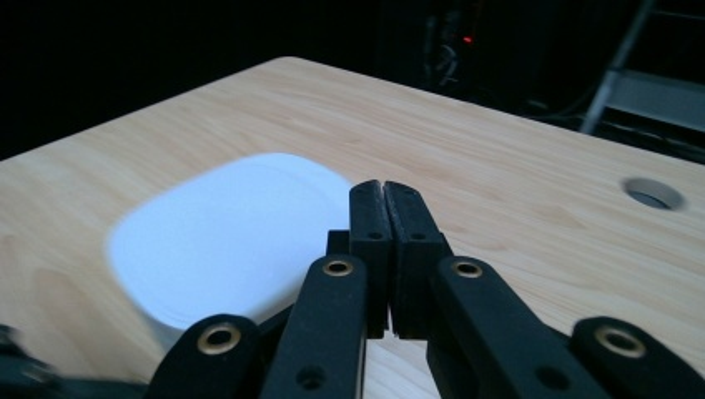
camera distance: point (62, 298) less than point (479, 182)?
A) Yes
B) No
A
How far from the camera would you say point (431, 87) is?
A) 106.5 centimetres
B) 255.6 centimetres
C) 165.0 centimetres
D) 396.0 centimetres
C
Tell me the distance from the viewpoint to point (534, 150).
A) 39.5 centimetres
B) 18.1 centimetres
A
